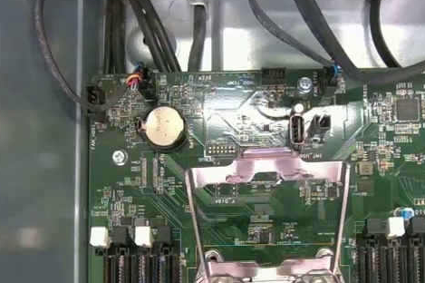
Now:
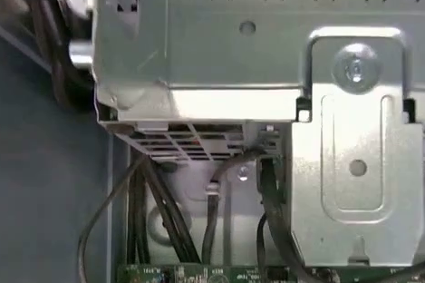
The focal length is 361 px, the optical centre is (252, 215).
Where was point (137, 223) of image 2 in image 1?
[114, 42]
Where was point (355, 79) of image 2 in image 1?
out of view
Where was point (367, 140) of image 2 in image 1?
out of view
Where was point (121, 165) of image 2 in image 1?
out of view
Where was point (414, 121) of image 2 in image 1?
out of view
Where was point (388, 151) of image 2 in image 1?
out of view
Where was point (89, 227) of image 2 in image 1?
out of view
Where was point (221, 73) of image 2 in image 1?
out of view
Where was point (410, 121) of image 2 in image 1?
out of view
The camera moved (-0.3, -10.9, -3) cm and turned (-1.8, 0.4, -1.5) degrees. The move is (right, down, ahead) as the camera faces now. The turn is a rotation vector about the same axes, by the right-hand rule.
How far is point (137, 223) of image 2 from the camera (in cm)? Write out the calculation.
Same point in image 1: (114, 42)
Lens distortion: small
Corrected for the turn = (114, 42) rotated by (1.8, -0.4, 1.5) degrees = (114, 24)
Parallax in y = 24 - 223 = -199 px
Pixels from centre = 24 - 215 = -191 px
Depth = (focal length × move down - pixels from centre × move ahead) / parallax = (361 × (-10.9) - (-191) × (-3)) / (-199) = (-3934.9 - 573) / (-199) = -4507.9 / (-199) = 22.7 cm
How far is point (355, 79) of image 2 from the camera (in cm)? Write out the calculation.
Same point in image 1: out of view, so can't triangulate
Depth by eye ≈ 13.1 cm
